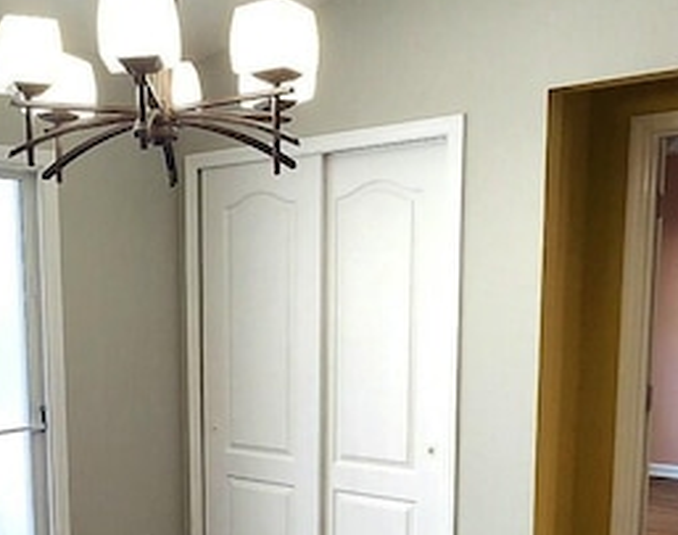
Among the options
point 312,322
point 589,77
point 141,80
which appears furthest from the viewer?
point 312,322

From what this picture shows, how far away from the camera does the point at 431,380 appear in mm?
3516

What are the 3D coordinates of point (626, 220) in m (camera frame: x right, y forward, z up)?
(1.09, 3.73, 0.16)

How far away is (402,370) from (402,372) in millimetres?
10

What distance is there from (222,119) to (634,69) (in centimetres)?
156

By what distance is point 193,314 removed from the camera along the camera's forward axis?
13.8 ft

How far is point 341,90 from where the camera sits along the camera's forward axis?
12.3ft

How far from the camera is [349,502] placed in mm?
3765

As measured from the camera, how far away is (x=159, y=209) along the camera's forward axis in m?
4.16

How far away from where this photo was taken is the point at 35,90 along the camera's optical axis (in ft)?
6.41

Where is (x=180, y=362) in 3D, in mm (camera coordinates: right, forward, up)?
(-740, 4229, -446)

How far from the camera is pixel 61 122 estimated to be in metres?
2.21

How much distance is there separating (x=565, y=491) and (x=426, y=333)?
2.89ft

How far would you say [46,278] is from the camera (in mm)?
3651

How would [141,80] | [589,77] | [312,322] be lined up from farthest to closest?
[312,322] → [589,77] → [141,80]

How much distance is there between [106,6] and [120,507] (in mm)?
2706

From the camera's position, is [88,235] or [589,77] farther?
[88,235]

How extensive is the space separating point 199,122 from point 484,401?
5.65 ft

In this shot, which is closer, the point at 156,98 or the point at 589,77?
the point at 156,98

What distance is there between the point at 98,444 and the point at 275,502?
0.82 metres

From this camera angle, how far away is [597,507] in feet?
12.2

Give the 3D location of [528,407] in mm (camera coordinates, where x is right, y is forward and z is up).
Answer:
(653, 3239, -496)

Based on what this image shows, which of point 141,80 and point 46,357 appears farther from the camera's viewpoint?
point 46,357
